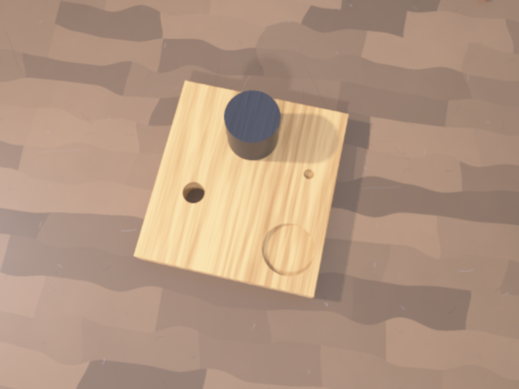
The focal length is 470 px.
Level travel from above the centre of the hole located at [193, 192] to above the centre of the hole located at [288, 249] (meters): 0.083
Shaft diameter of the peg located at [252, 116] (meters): 0.040
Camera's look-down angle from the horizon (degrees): 75
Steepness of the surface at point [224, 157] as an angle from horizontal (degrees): 0
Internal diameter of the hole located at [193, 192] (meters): 0.017
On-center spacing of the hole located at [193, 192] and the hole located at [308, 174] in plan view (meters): 0.088
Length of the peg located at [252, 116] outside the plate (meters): 0.038
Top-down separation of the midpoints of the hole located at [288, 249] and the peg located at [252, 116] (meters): 0.092
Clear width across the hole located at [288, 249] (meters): 0.039
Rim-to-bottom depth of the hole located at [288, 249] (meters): 0.003
